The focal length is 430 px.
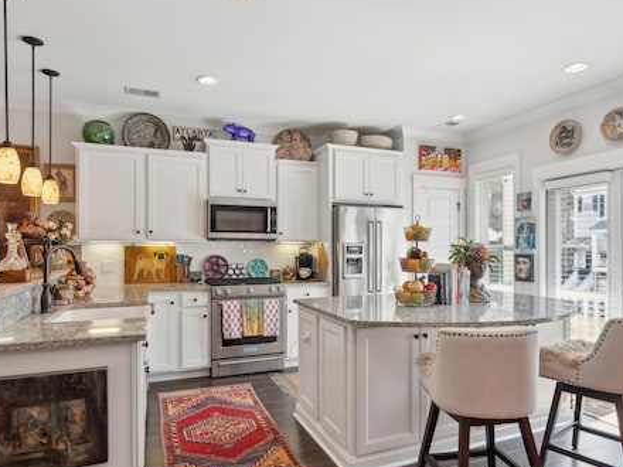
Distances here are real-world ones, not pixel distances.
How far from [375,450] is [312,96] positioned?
10.2 ft

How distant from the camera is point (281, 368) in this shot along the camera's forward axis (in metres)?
4.53

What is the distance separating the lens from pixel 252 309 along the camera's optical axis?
14.4 ft

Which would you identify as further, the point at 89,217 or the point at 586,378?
the point at 89,217

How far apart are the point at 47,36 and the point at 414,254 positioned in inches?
114

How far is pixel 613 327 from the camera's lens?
204 centimetres

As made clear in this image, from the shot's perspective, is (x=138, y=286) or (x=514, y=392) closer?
(x=514, y=392)

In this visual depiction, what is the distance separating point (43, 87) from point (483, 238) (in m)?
4.90

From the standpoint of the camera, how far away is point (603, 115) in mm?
3821

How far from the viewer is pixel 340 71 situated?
353cm

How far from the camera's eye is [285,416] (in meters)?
3.24

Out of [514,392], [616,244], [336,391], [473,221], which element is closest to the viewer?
[514,392]

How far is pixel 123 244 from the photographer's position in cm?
449

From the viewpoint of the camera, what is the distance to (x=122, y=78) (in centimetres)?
371

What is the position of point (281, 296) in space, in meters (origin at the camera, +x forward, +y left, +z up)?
(4.55, 0.32, -0.68)

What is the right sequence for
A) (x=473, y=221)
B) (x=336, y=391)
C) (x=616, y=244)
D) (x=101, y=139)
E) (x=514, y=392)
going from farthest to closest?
(x=473, y=221) > (x=101, y=139) > (x=616, y=244) > (x=336, y=391) > (x=514, y=392)

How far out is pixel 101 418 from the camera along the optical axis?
183 centimetres

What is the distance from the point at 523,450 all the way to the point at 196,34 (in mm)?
3450

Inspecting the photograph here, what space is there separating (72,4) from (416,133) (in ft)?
12.5

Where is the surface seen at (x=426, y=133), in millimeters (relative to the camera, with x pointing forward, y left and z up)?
(5303, -1437, 1229)

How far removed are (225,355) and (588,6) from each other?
4.02 metres

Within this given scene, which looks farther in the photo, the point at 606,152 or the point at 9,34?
the point at 606,152

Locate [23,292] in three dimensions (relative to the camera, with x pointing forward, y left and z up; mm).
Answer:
(2403, 1593, -330)
